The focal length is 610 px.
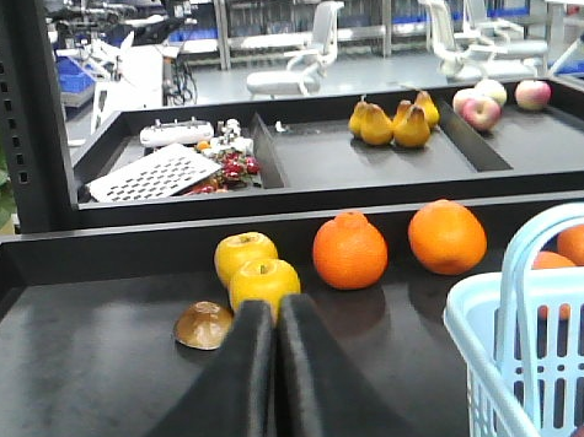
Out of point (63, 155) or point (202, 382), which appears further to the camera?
point (63, 155)

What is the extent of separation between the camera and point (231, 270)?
0.73 m

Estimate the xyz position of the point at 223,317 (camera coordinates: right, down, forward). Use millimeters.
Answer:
(-76, 110, 679)

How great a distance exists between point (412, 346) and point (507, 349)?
27.9 cm

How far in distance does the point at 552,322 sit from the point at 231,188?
0.76m

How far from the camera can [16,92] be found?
75.5 centimetres

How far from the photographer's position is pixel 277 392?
11.3 cm

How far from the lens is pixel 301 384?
0.09 meters

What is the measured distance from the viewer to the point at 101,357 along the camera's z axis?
64.9 cm

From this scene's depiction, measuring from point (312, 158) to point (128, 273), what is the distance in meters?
0.58

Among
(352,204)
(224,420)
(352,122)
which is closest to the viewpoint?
(224,420)

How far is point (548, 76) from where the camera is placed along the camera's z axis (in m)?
1.58

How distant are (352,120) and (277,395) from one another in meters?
1.32

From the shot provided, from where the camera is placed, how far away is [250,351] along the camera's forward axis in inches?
3.74

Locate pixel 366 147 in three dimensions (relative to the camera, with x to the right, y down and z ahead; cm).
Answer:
(16.5, -15.5, 133.8)

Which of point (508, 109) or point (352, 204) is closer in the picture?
point (352, 204)

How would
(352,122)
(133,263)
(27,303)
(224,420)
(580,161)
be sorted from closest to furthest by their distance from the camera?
1. (224,420)
2. (27,303)
3. (133,263)
4. (580,161)
5. (352,122)

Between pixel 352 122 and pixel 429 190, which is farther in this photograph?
pixel 352 122

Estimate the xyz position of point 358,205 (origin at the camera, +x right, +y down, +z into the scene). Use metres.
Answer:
(0.101, -0.020, 0.930)

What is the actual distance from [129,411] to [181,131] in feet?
2.91

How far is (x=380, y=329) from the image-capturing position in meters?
0.68

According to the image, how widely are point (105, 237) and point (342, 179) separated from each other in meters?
0.51

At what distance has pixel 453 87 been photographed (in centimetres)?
156.9
